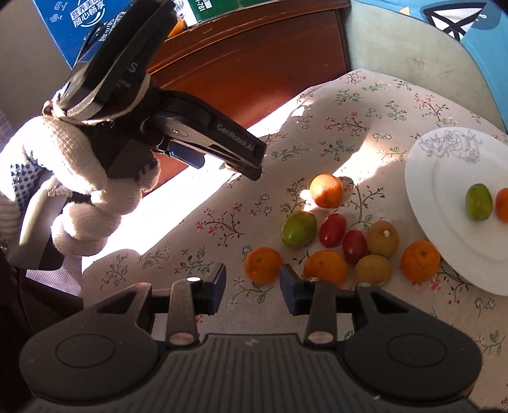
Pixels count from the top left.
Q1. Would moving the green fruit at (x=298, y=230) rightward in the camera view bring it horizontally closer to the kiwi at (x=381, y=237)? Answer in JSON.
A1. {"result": "yes"}

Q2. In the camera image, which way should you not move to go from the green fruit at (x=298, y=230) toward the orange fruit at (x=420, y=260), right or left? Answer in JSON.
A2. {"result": "left"}

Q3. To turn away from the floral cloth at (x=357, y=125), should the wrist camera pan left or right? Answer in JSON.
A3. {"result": "left"}

